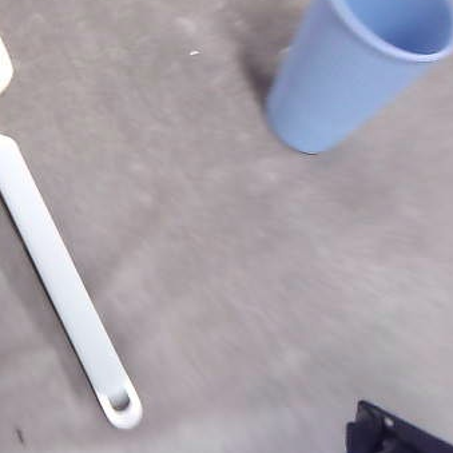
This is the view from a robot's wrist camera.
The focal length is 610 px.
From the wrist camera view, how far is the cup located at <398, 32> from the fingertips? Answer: 314 mm away.
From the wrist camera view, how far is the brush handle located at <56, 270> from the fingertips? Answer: 196 mm away.
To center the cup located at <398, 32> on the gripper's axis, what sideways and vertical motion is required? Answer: The in-plane displacement from the gripper axis to the cup located at <398, 32> amounts to 142 mm to the right and 94 mm up.
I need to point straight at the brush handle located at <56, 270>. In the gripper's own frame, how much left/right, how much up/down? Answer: Go 48 mm to the left and 24 mm down.
